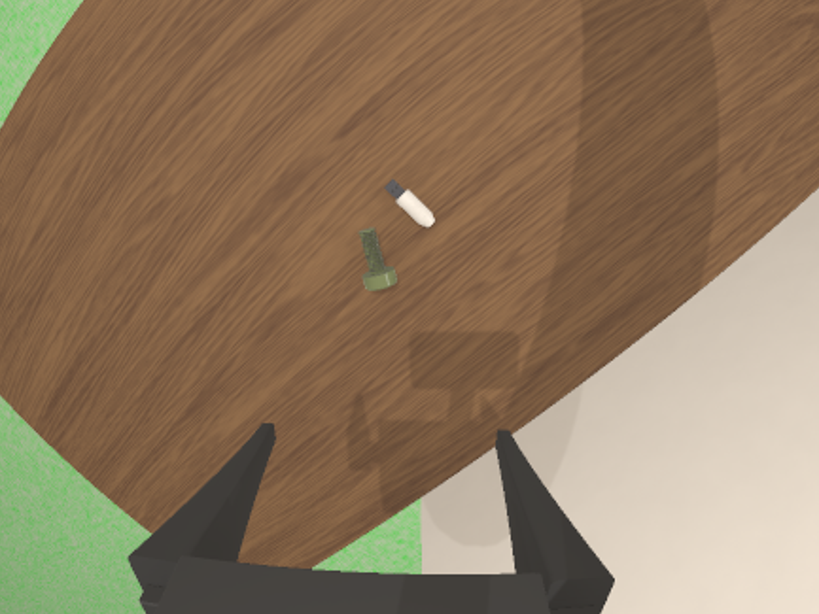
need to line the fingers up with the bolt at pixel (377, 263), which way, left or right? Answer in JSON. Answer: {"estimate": "left"}
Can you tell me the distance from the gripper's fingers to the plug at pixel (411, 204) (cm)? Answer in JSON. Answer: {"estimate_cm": 19.3}
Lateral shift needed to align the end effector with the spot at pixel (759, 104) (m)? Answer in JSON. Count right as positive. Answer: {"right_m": 0.274}
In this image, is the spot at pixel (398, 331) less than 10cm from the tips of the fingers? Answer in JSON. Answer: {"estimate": false}
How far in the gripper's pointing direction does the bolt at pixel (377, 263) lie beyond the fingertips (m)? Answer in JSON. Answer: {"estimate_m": 0.180}
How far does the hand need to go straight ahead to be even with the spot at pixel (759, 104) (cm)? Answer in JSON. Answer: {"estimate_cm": 20.1}
